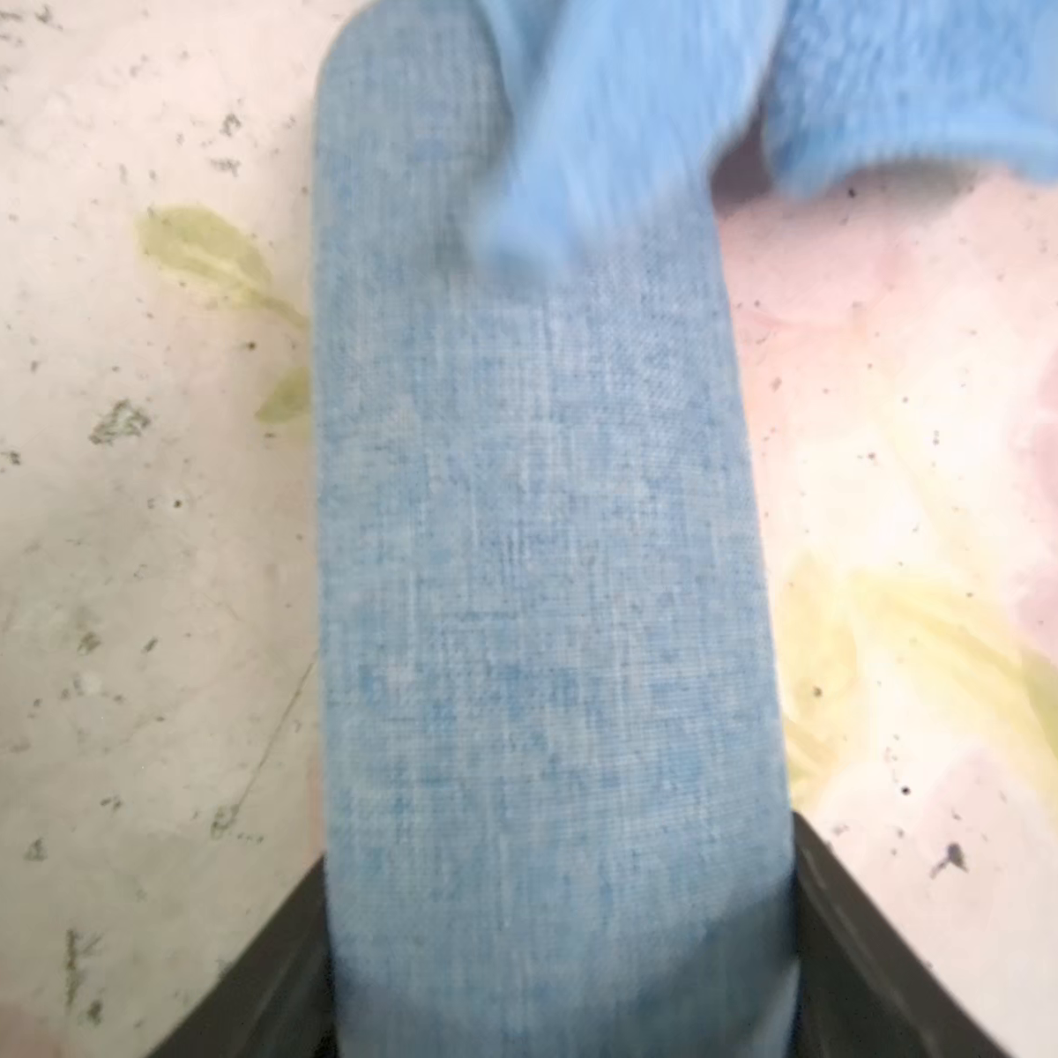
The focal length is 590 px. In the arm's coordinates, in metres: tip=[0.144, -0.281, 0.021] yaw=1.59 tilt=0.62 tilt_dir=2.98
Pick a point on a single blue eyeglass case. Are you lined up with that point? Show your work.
Single blue eyeglass case: at (536, 549)
Where the gripper would land, going straight down: (575, 853)
Error right in the image: about -0.008 m
Error up in the image: about 0.043 m
Image right, in the arm's axes = (cos(yaw), sin(yaw)) = (cos(1.59), sin(1.59)) = (-0.019, 1.000)
Image up, in the arm's axes = (-sin(yaw), cos(yaw)) = (-1.000, -0.019)
Move = error right * image right + error up * image up = -0.008 * (-0.019, 1.000) + 0.043 * (-1.000, -0.019) = (-0.043, -0.009) m
Target = tip + move = (0.144, -0.281) + (-0.043, -0.009) = (0.101, -0.290) m
Length of the move = sqrt((-0.043)^2 + (-0.009)^2) = 0.044 m
Lined up (within 0.02 m)? 0.044 >= 0.02, so no
